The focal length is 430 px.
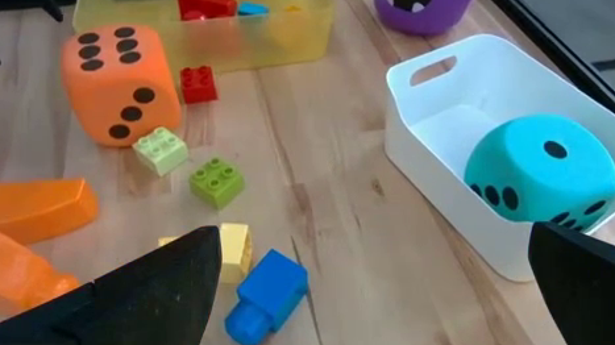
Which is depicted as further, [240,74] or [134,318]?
[240,74]

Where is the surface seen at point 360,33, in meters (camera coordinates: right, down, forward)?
(0.067, -0.173, 0.531)

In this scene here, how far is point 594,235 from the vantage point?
0.339 metres

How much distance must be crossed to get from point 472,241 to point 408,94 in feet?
0.473

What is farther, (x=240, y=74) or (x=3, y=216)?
(x=240, y=74)

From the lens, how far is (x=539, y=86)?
0.368 metres

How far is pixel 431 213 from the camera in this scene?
1.169 ft

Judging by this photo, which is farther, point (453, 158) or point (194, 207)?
point (453, 158)

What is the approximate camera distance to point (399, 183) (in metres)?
0.377

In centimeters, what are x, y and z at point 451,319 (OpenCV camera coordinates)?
(10.3, 10.5, 29.7)

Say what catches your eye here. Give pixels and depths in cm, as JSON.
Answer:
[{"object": "white tray", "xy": [433, 99], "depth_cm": 41.1}, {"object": "teal die", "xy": [544, 175], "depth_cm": 27.3}]

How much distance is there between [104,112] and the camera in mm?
370

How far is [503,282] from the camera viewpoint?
31.5 cm

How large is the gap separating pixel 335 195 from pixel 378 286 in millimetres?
90

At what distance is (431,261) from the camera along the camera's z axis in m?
0.327

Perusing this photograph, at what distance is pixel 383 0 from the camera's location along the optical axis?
50.5 centimetres

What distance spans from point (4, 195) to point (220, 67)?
0.228 meters

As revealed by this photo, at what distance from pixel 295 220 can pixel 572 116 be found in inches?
9.95
